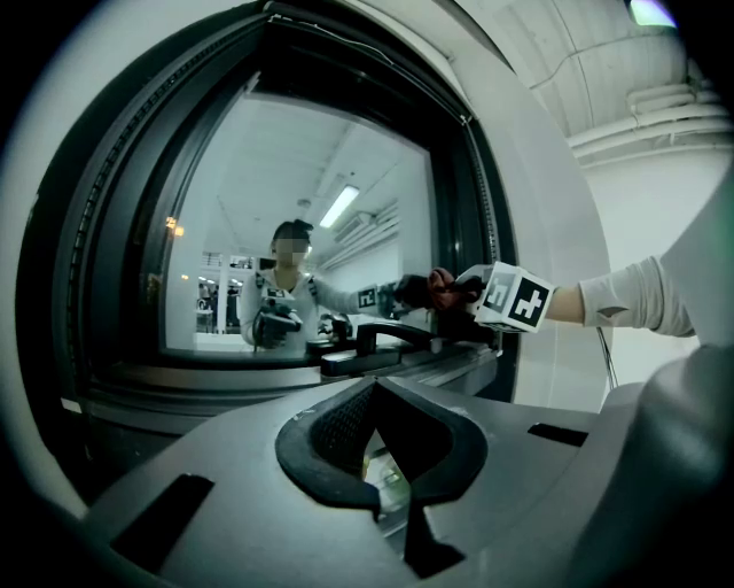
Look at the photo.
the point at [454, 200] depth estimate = 463 mm
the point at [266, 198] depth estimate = 2346 mm
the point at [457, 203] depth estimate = 457 mm
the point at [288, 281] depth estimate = 734 mm
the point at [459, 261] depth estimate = 454 mm
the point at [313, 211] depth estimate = 2634 mm
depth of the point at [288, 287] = 730 mm
